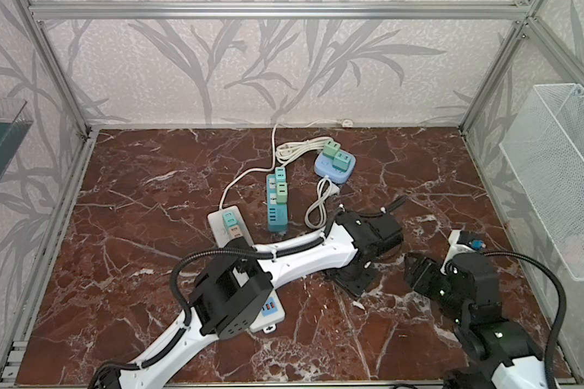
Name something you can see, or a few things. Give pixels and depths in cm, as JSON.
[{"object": "teal green usb adapter", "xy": [341, 160], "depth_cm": 107.5}, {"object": "white bundled strip cable", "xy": [285, 151], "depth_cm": 115.4}]
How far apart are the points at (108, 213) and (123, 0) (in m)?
0.537
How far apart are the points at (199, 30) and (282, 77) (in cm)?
26.8
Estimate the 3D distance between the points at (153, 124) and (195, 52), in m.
0.313
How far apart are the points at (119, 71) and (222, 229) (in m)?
0.542
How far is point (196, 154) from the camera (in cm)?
118.6
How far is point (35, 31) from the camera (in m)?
0.987
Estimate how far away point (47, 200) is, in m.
1.109
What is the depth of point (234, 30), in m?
1.039
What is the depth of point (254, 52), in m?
1.091
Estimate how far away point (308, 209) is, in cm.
104.3
